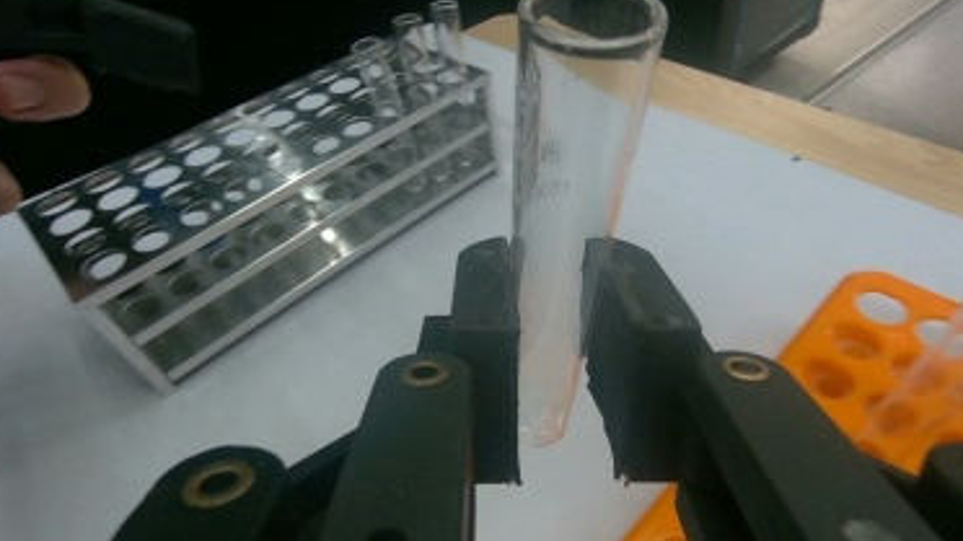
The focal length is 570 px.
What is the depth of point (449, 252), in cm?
34.0
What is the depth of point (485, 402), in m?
0.080
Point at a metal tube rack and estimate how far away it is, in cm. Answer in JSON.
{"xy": [192, 236], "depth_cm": 25.8}
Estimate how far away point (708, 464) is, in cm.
7.4
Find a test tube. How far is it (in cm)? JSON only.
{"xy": [573, 143], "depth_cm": 6.5}
